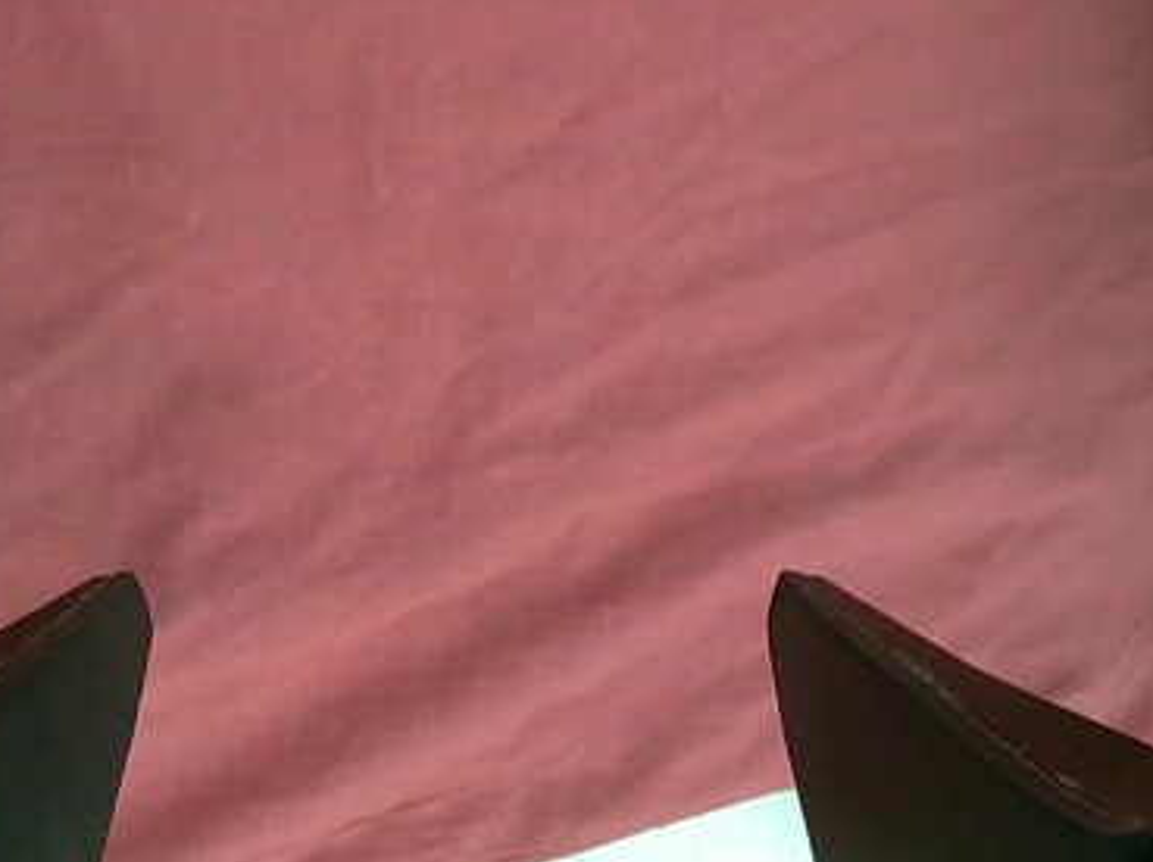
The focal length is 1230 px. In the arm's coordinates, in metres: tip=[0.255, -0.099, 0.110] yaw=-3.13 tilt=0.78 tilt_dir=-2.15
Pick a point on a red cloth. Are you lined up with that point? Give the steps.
Red cloth: pixel (448, 204)
Going straight down, the gripper lands at: (210, 427)
Gap right in the picture ≈ 0.051 m
Gap up in the picture ≈ 0.039 m
Picture right, in the arm's axes = (cos(yaw), sin(yaw)) = (cos(-3.13), sin(-3.13)) = (-1.000, -0.012)
Picture up, in the arm's axes = (-sin(yaw), cos(yaw)) = (0.012, -1.000)
Move = gap right × picture right + gap up × picture up = 0.051 × (-1.000, -0.012) + 0.039 × (0.012, -1.000) = (-0.051, -0.040) m
Goal = tip + move = (0.255, -0.099) + (-0.051, -0.040) = (0.204, -0.139) m
Length of the move = √((-0.051)² + (-0.040)²) = 0.065 m
Lined up (within 0.02 m)? 0.065 ≥ 0.02, so no
